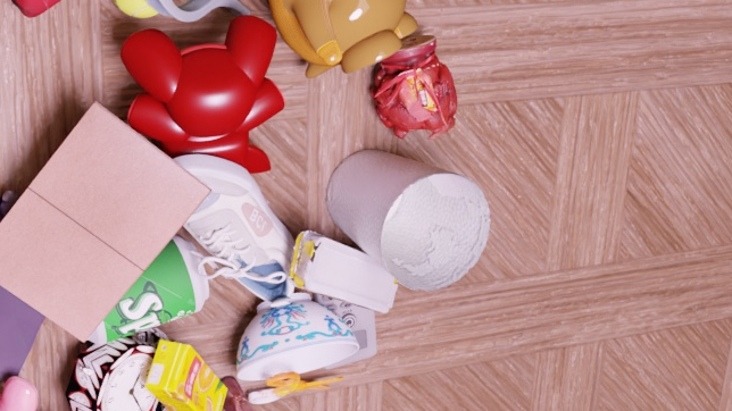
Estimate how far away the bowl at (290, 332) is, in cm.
120.6
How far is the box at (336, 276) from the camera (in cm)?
118.3
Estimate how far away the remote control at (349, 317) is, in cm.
126.9
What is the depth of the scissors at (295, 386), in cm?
127.2
